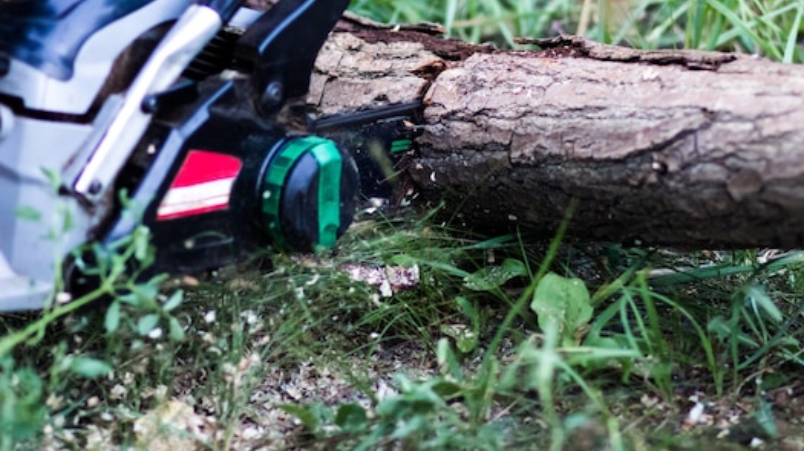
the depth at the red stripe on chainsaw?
93.3 cm.

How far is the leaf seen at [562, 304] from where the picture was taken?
101.3 cm.

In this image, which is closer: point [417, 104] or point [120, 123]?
Point [120, 123].

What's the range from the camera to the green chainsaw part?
95.1 cm.

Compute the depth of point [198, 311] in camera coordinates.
100.5 cm.

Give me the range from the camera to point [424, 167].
109.5 cm.

